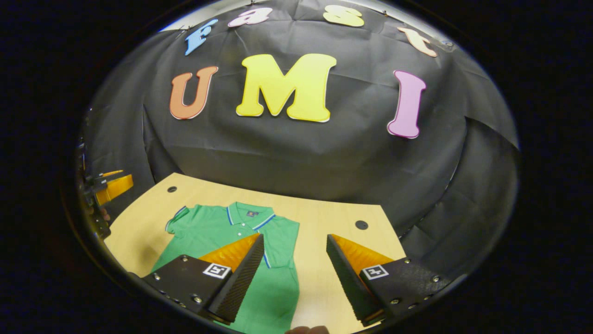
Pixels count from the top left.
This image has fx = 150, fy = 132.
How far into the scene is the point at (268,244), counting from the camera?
39 cm
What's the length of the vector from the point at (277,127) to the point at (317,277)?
56 cm
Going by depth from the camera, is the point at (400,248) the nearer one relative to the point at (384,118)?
yes
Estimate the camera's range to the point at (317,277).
29 cm
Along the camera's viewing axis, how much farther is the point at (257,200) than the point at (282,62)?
18 cm
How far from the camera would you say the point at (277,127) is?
52 cm
